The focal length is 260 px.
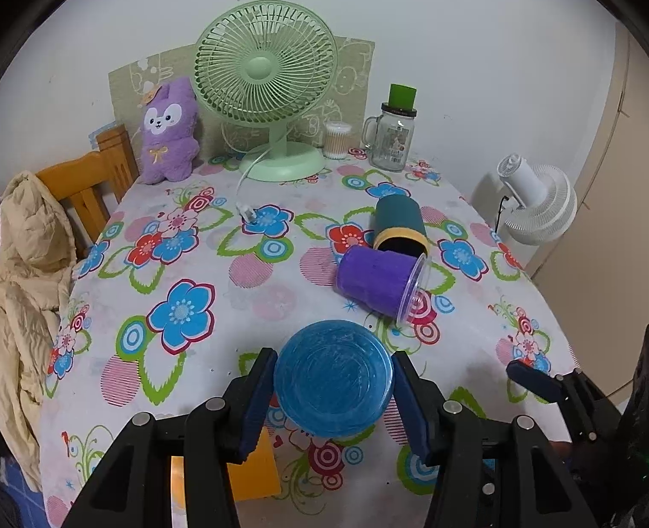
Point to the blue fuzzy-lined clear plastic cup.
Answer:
[332, 378]

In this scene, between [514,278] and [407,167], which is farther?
[407,167]

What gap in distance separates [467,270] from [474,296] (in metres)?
0.04

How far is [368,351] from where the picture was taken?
0.10 m

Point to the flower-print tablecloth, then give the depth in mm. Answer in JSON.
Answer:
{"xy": [191, 261], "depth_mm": 307}

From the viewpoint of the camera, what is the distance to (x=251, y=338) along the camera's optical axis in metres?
0.24

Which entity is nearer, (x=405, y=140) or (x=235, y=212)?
(x=235, y=212)

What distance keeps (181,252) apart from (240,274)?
10.3 cm

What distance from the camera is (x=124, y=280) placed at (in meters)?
0.28

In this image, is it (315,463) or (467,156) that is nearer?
(315,463)

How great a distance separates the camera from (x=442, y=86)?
512mm

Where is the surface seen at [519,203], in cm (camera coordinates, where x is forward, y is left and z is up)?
(61.5, -58.2, 19.5)

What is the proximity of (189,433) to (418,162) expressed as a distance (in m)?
0.66

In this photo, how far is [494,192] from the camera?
2.556ft

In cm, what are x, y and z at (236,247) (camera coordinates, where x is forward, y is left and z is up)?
(32.7, 11.4, 2.2)

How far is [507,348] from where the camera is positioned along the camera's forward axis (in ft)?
0.79

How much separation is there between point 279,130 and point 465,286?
41.0 cm

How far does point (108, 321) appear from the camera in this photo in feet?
0.76

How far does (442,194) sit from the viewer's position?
472 mm
